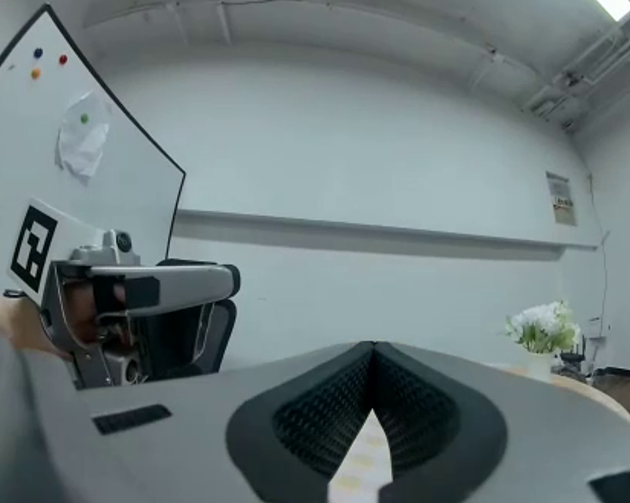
Please report the distance between the lens and the point at (415, 246).
(A) 330cm
(B) 35cm
(C) 74cm
(D) 157cm
Answer: D
how far the point at (415, 246) from the point at (493, 285)
(A) 168cm
(B) 77cm
Answer: B
Depth of the point at (431, 49) from the viewer?
(A) 40cm
(B) 144cm
(C) 62cm
(D) 94cm
Answer: B
